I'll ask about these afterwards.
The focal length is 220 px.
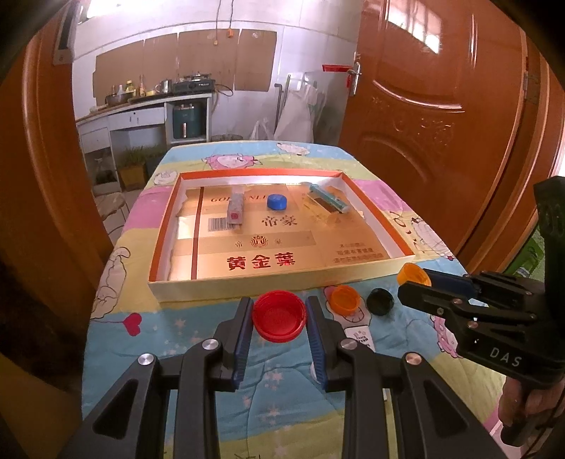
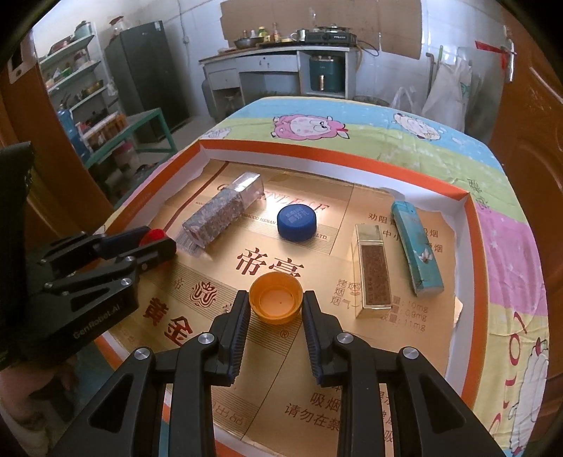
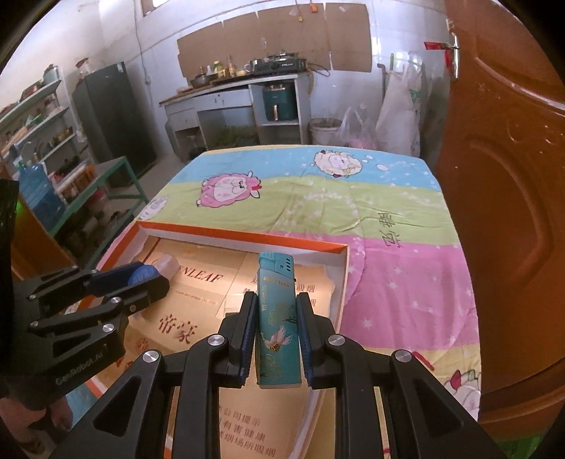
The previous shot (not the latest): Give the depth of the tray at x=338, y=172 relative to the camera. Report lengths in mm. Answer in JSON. {"value_mm": 192}
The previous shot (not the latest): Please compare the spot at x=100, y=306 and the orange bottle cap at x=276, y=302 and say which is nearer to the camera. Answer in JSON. {"value": "spot at x=100, y=306"}
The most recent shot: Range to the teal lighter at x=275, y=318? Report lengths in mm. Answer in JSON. {"value_mm": 114}
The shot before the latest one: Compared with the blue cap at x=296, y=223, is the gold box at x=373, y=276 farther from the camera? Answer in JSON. {"value": false}
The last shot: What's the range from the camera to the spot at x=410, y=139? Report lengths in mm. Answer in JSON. {"value_mm": 936}
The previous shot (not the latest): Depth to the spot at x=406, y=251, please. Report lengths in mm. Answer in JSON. {"value_mm": 137}
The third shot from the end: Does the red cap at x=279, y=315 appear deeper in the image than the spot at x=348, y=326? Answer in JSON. {"value": false}
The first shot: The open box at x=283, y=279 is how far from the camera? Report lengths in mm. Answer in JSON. {"value_mm": 199}
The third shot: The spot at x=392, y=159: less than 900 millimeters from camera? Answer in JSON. {"value": true}
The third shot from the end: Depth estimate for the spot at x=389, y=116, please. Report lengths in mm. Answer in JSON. {"value_mm": 668}
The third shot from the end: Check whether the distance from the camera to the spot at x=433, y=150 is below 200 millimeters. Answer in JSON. {"value": false}
